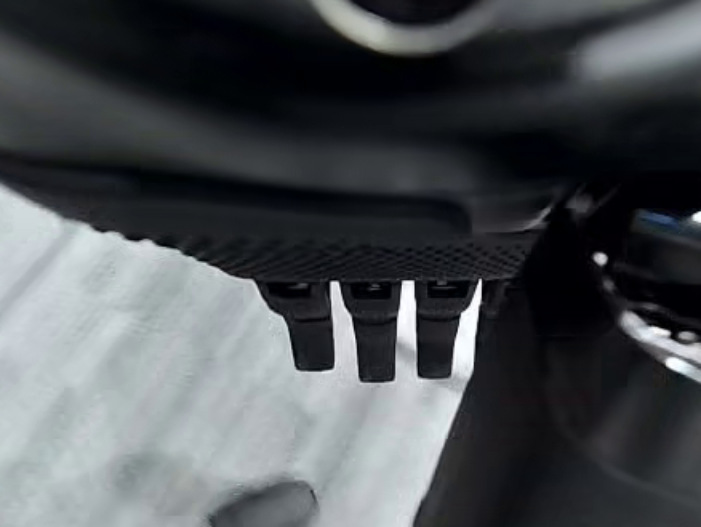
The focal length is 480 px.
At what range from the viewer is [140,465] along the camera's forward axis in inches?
22.92

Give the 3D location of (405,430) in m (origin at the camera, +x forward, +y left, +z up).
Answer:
(0.641, -0.075, -0.229)

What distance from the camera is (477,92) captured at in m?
0.049

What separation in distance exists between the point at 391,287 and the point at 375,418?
0.545 metres

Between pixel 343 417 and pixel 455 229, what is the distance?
600 mm

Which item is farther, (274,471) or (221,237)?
(274,471)

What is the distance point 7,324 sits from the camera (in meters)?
0.614

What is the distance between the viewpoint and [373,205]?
6.3cm

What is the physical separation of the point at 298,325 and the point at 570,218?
107 mm

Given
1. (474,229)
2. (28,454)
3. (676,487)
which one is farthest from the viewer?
(28,454)

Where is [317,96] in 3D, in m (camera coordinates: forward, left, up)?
(0.053, 0.003, 0.016)

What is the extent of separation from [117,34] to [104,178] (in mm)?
20

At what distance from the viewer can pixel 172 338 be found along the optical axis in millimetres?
630

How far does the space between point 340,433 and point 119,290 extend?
32.3cm

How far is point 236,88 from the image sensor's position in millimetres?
54

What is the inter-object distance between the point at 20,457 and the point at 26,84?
0.656 meters

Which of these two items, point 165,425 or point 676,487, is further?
point 165,425

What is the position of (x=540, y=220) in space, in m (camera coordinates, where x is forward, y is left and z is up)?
(0.067, -0.027, 0.006)

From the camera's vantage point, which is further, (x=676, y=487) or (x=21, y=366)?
(x=21, y=366)

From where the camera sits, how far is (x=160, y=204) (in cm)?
6.9

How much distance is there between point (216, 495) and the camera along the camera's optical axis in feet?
1.906

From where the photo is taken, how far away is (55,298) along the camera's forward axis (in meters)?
0.629

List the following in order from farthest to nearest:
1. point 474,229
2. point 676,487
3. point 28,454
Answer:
1. point 28,454
2. point 474,229
3. point 676,487
